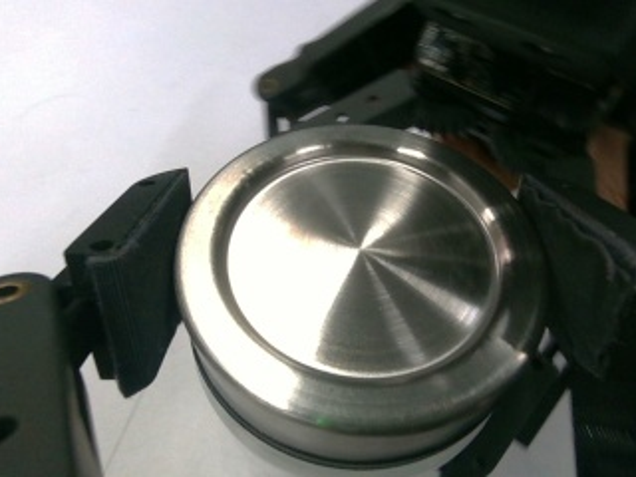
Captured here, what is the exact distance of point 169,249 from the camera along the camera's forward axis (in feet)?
0.291

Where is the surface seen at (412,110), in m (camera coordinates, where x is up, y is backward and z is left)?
(0.035, -0.119, -0.026)

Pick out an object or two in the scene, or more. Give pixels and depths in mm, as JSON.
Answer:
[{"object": "metal lid", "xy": [356, 269], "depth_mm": 80}]

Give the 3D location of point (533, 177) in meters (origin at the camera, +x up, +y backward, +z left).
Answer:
(0.014, -0.096, -0.048)

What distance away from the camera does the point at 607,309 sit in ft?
0.236

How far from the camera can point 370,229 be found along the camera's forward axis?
0.084 meters

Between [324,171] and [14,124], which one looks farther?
[14,124]

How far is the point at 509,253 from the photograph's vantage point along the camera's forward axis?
8.2 centimetres

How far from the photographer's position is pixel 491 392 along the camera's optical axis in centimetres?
6.9

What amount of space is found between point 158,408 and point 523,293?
0.584 feet

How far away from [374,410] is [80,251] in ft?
0.178

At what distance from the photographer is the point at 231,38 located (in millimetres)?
364

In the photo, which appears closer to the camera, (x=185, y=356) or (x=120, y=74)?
(x=185, y=356)

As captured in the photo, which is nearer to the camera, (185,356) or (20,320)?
(20,320)

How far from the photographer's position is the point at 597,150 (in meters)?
0.116

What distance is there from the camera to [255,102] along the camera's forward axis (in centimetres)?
32.2

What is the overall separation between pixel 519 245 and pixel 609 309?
0.060 ft

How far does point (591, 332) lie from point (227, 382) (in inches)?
2.52
